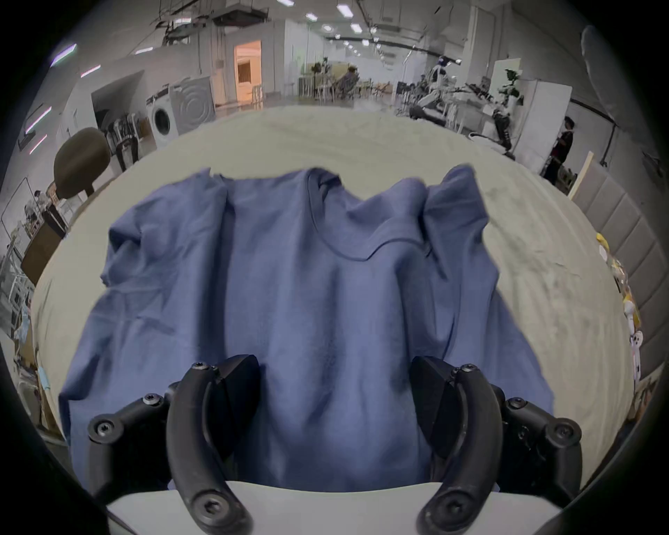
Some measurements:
Prompt: Estimate the camera's range to the spot at (328,287).
Response: 15 cm

Prompt: Please report the distance between the lens and the spot at (381,324).
Response: 12 cm

Prompt: the spot at (302,409) further from lens than the spot at (189,123)
Response: nope

Prompt: Could you estimate how far the spot at (408,373) is from the camera?
Response: 12 cm

Prompt: What is the direct line distance between the spot at (408,373) and the spot at (302,409)?
Response: 7 cm

Prompt: What's the distance from my viewpoint to the spot at (323,184)?
Response: 22 cm

Prompt: Where along the depth axis is the spot at (302,257), counting from the camera?
Response: 16 cm

